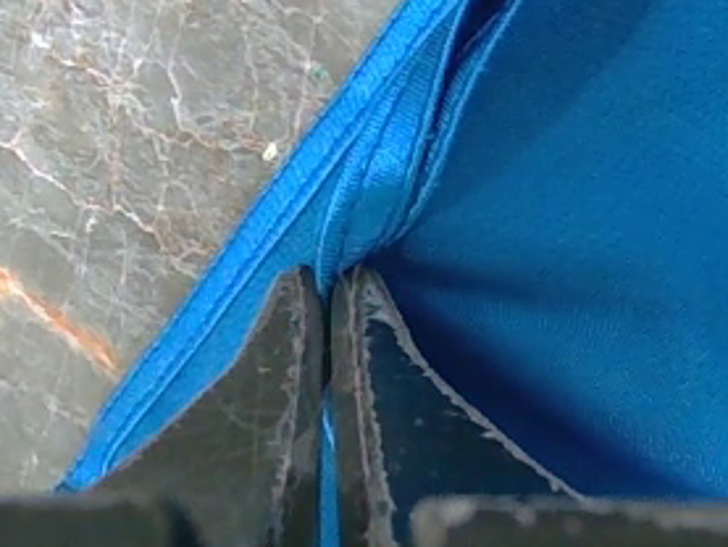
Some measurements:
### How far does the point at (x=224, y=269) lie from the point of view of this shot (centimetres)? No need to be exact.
around 22 cm

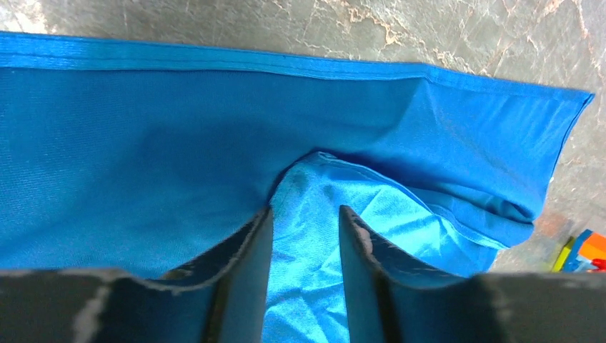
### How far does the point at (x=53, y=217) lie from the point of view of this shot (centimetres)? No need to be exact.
around 10 cm

